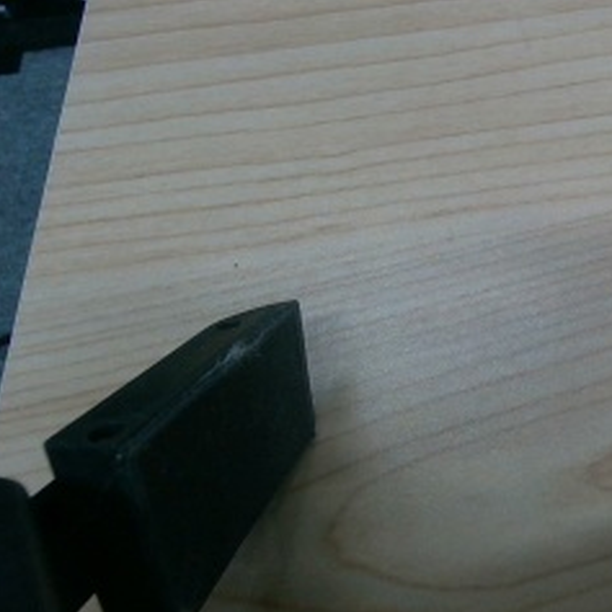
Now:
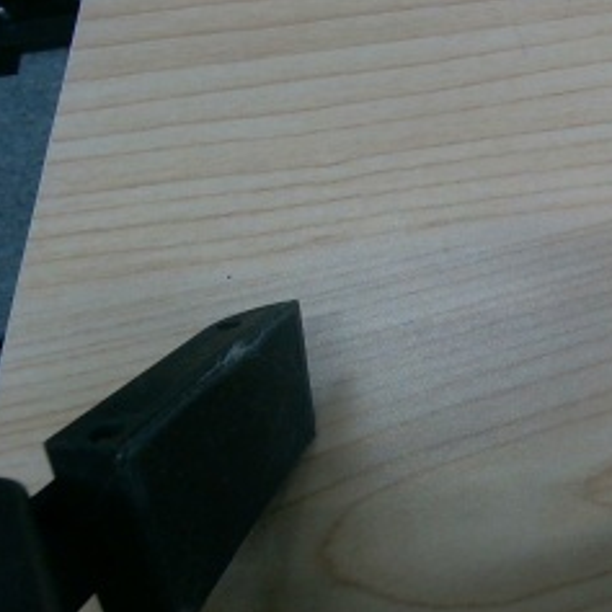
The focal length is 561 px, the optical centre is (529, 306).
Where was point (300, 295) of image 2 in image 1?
[306, 284]
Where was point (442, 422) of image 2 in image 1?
[447, 408]
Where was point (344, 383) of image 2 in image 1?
[350, 370]
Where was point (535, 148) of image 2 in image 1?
[539, 139]
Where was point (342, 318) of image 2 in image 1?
[347, 306]
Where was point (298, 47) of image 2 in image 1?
[303, 40]
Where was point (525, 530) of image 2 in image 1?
[529, 514]
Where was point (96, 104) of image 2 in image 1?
[104, 96]
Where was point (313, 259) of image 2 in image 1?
[319, 248]
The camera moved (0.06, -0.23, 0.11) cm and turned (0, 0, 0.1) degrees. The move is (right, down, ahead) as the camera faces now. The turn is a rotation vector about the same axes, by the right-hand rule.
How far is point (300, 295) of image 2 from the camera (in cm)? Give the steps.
Match in image 1: (306, 284)
Lens distortion: small
With the camera's turn undone = (306, 284) rotated by (0, 0, -0.1) degrees = (306, 284)
Parallax in y = 284 - 295 = -11 px
Pixels from centre = 284 - 306 = -22 px
Depth = (focal length · move down - pixels from centre · move ahead) / parallax = (561 · (-0.23) - (-22) · 0.11) / (-11) = (-129.03 - (-2.42)) / (-11) = -126.61 / (-11) = 11.5 cm
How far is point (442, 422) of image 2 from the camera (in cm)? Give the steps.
Match in image 1: (447, 408)
Lens distortion: small
With the camera's turn undone = (447, 408) rotated by (0, 0, -0.1) degrees = (447, 408)
Parallax in y = 408 - 422 = -14 px
Pixels from centre = 408 - 306 = 102 px
Depth = (focal length · move down - pixels from centre · move ahead) / parallax = (561 · (-0.23) - 102 · 0.11) / (-14) = (-129.03 - 11.22) / (-14) = -140.25 / (-14) = 10.0 cm
